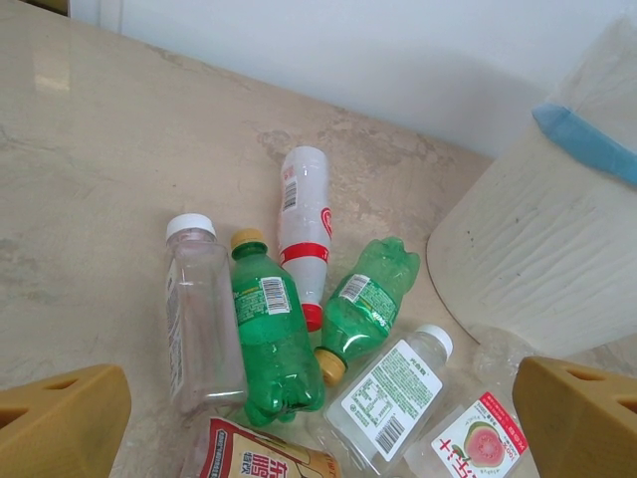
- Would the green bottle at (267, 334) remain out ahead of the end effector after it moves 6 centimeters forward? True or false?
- true
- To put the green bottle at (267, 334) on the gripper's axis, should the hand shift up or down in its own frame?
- Move the gripper down.
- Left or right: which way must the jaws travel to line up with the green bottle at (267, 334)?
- Left, judging by the image.
